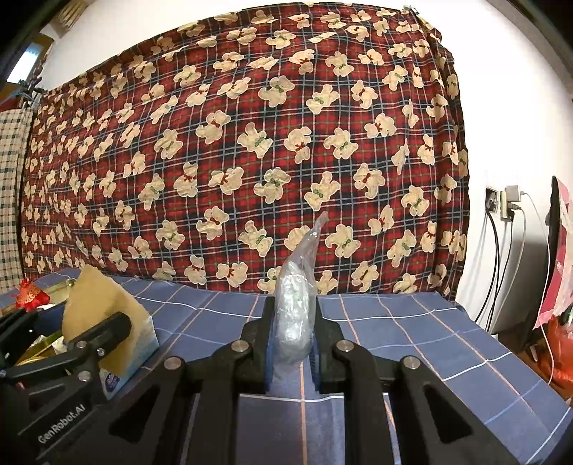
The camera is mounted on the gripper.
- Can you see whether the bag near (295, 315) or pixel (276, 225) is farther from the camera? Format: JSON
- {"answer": "pixel (276, 225)"}
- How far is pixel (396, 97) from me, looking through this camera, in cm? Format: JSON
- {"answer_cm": 38.4}
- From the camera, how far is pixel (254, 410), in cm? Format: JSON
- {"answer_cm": 17.2}
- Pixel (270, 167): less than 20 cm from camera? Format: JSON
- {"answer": false}
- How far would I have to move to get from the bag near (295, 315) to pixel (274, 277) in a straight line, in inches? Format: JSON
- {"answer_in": 15.7}
